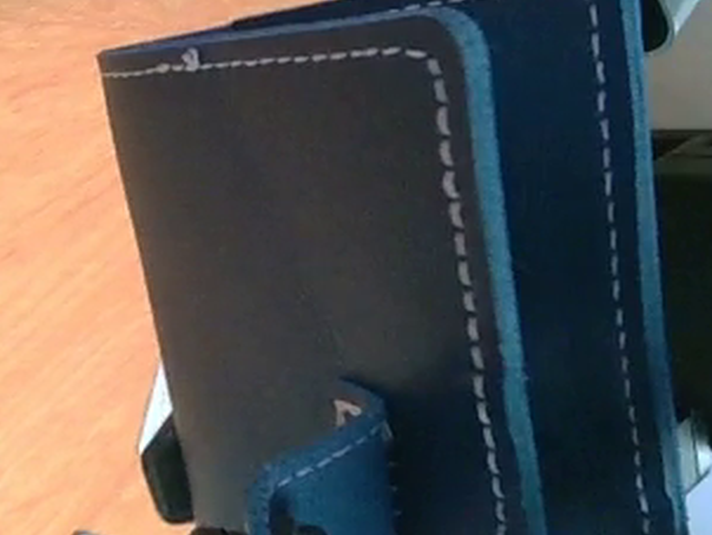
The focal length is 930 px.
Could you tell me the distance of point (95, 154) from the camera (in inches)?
15.26

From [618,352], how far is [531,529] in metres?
0.02

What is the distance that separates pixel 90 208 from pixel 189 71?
0.936 feet

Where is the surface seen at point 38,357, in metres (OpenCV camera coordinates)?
(-0.123, 0.035, 0.347)

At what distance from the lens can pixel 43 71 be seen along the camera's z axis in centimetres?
36.5

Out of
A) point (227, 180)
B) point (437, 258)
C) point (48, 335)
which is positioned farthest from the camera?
point (48, 335)

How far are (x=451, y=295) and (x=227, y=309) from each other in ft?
0.14

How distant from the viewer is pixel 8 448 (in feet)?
1.07

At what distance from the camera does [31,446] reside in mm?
338

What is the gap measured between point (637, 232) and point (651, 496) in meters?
0.03

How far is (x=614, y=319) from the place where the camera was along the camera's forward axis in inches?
4.13

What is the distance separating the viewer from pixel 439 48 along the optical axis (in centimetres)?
8.3

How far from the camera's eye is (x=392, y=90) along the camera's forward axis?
0.09 m

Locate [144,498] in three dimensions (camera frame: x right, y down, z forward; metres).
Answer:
(-0.091, 0.099, 0.391)

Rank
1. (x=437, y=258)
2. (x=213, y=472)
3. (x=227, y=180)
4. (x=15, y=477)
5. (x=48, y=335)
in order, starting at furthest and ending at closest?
(x=48, y=335) → (x=15, y=477) → (x=213, y=472) → (x=227, y=180) → (x=437, y=258)

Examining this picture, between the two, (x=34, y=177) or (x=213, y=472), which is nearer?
(x=213, y=472)

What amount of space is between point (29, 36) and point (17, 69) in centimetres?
1.7

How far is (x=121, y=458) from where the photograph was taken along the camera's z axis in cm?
38.1

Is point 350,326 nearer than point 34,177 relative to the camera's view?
Yes

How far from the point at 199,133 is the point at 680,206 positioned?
0.07 meters

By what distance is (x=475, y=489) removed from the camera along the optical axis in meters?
0.10

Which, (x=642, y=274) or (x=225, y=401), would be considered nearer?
(x=642, y=274)

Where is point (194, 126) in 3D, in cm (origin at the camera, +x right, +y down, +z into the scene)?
(-2.0, -1.8, 11.5)
